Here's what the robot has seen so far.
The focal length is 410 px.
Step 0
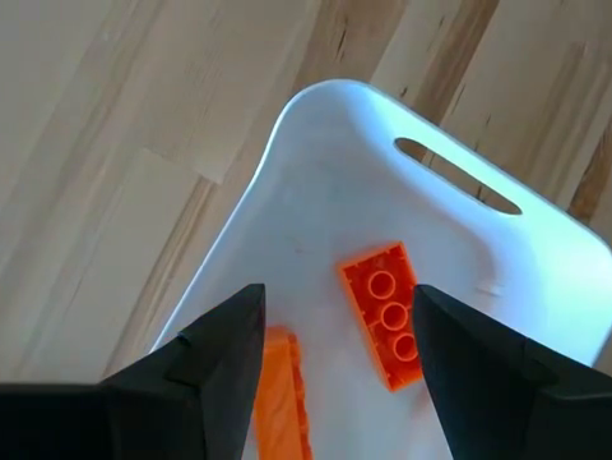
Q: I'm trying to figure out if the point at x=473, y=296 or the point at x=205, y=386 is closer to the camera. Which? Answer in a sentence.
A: That's the point at x=205, y=386.
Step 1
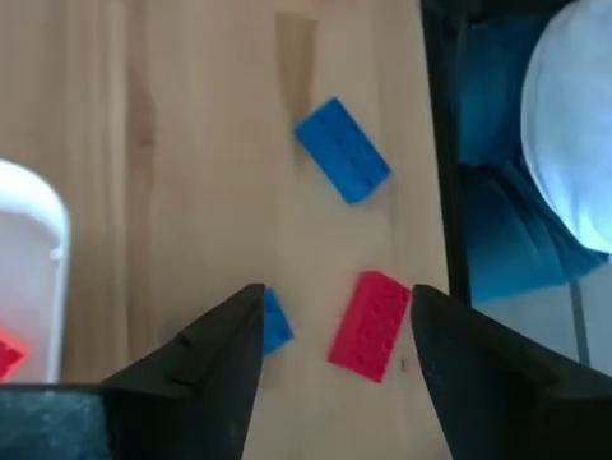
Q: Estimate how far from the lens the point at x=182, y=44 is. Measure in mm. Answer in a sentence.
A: It's roughly 243 millimetres from the lens.
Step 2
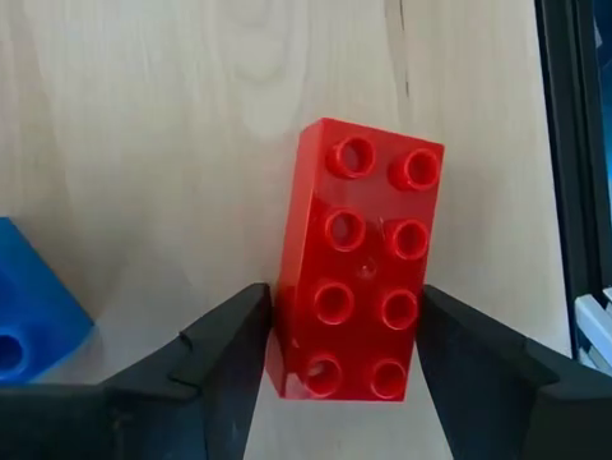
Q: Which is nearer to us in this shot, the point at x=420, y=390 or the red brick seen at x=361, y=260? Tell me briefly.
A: The red brick seen at x=361, y=260, it seems.
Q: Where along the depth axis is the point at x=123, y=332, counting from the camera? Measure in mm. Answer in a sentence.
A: It's 92 millimetres away.
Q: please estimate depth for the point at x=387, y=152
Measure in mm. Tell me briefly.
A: Looks like 90 millimetres.
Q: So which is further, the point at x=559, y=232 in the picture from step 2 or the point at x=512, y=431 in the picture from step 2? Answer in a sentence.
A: I'd go with the point at x=559, y=232 in the picture from step 2.
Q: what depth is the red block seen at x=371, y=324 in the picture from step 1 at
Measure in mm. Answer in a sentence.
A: The red block seen at x=371, y=324 in the picture from step 1 sits about 266 millimetres away.
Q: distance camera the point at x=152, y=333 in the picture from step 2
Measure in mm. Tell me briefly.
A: Approximately 94 millimetres.
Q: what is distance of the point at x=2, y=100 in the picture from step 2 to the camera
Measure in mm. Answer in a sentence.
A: The point at x=2, y=100 in the picture from step 2 sits about 83 millimetres away.
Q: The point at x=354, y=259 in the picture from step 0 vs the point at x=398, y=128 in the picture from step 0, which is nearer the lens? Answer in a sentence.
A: I'd say the point at x=398, y=128 in the picture from step 0.
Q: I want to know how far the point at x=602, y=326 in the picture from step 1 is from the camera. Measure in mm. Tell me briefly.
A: Roughly 1488 millimetres from the viewpoint.
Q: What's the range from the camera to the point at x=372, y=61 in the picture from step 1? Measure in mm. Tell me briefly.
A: Approximately 304 millimetres.
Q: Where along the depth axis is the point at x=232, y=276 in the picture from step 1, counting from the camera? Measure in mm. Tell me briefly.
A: 239 millimetres, roughly.
